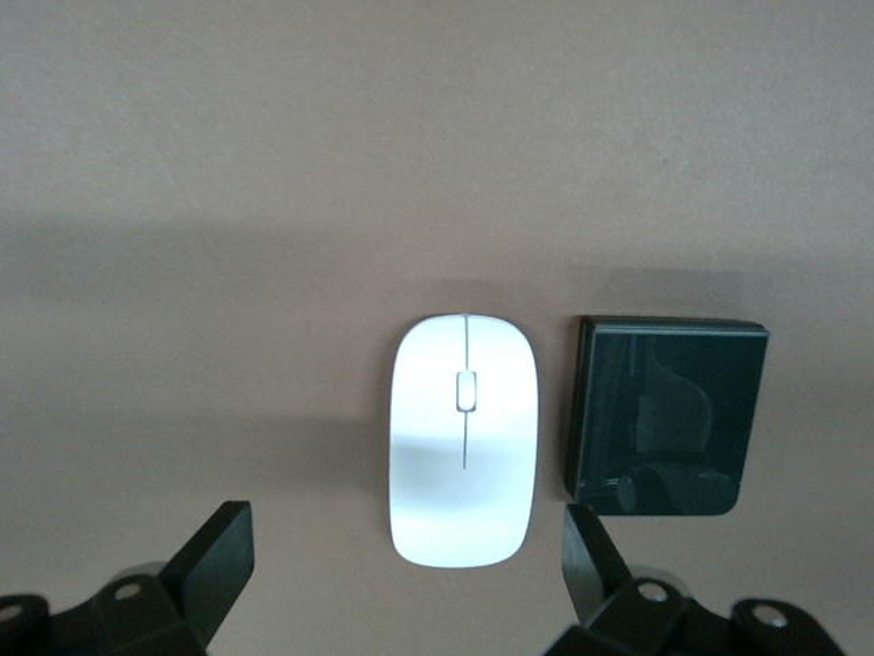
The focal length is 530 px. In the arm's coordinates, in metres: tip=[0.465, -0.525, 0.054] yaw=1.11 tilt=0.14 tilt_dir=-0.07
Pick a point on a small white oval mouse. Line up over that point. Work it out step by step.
Small white oval mouse: pixel (463, 438)
Where the gripper would land: (408, 477)
Offset right in the picture: about 0.020 m
Offset up in the picture: about 0.016 m
Picture right, in the arm's axes = (cos(yaw), sin(yaw)) = (cos(1.11), sin(1.11)) = (0.445, 0.896)
Picture up, in the arm's axes = (-sin(yaw), cos(yaw)) = (-0.896, 0.445)
Move = offset right * picture right + offset up * picture up = 0.020 * (0.445, 0.896) + 0.016 * (-0.896, 0.445) = (-0.005, 0.025) m
New position = tip + move = (0.465, -0.525) + (-0.005, 0.025) = (0.460, -0.500) m
Length of the move = sqrt((-0.005)^2 + 0.025^2) = 0.025 m
Lined up before moving (within 0.02 m)? 0.025 >= 0.02, so no
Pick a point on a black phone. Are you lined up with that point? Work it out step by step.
Black phone: pixel (668, 414)
Where the gripper would land: (408, 477)
Offset right in the picture: about 0.103 m
Offset up in the picture: about 0.017 m
Picture right, in the arm's axes = (cos(yaw), sin(yaw)) = (cos(1.11), sin(1.11)) = (0.445, 0.896)
Picture up, in the arm's axes = (-sin(yaw), cos(yaw)) = (-0.896, 0.445)
Move = offset right * picture right + offset up * picture up = 0.103 * (0.445, 0.896) + 0.017 * (-0.896, 0.445) = (0.031, 0.100) m
New position = tip + move = (0.465, -0.525) + (0.031, 0.100) = (0.496, -0.425) m
Length of the move = sqrt(0.031^2 + 0.100^2) = 0.105 m
Lined up (within 0.02 m)? 0.105 >= 0.02, so no
